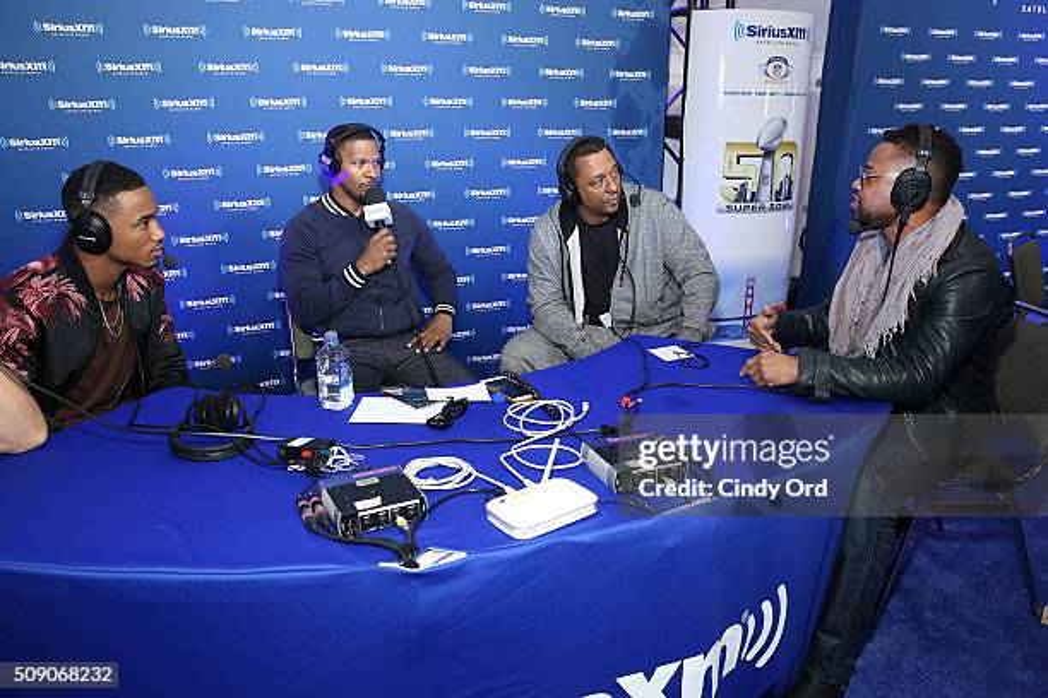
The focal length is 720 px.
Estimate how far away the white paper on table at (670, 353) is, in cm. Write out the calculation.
Edges: (647, 350), (693, 355)
Actual span: about 15.5 cm
Span in pixels = sqrt((693 - 647)^2 + (355 - 350)^2) = 46 px
Distance = focal length * actual span / span in pixels = 720 * 15.5 / 46 = 242.6 cm
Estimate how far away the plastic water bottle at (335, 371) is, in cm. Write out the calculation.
Edges: (329, 330), (338, 411)
Actual span: about 23.8 cm
Span in pixels = sqrt((338 - 329)^2 + (411 - 330)^2) = 81 px
Distance = focal length * actual span / span in pixels = 720 * 23.8 / 81 = 211.6 cm
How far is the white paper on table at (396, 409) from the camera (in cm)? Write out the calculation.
Edges: (353, 410), (440, 410)
Actual span: about 24.2 cm
Span in pixels = 440 - 353 = 87 px
Distance = focal length * actual span / span in pixels = 720 * 24.2 / 87 = 200.3 cm
